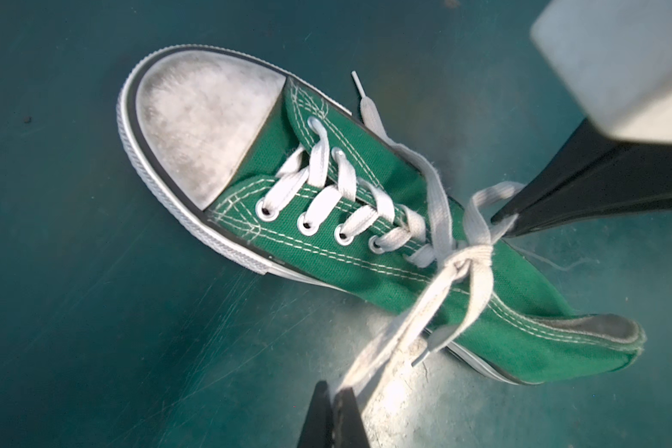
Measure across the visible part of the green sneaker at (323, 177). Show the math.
Actual span ≈ 22.3 cm
Edge pixels: (191, 45), (530, 383)
Span in the image = √((530 − 191)² + (383 − 45)²) = 479 px
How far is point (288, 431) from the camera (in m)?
0.148
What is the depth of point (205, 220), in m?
0.117
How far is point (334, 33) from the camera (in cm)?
18.5
